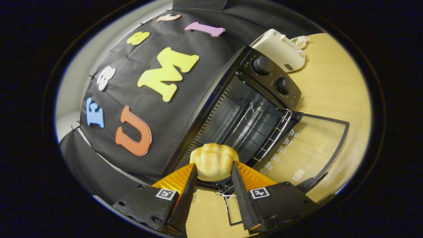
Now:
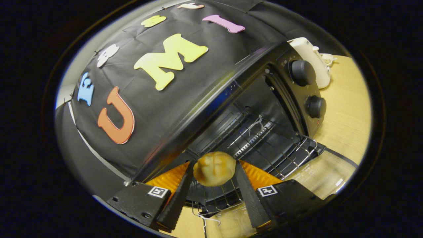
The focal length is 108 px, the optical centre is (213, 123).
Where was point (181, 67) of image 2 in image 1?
[180, 78]
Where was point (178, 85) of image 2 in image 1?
[183, 94]
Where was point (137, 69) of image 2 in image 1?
[141, 87]
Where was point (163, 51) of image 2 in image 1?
[160, 66]
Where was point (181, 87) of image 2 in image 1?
[185, 95]
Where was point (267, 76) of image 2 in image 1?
[238, 76]
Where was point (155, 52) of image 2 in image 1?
[152, 69]
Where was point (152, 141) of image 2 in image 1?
[171, 146]
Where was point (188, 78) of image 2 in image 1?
[189, 86]
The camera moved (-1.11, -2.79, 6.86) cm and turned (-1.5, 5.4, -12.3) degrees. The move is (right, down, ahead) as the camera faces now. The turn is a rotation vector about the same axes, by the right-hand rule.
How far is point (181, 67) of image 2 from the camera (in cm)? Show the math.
In image 1: (180, 78)
Lens distortion: too large to triangulate
Depth by eye ≈ 43.7 cm
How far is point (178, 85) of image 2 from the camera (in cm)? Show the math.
In image 1: (183, 94)
Lens distortion: too large to triangulate
Depth by eye ≈ 45.1 cm
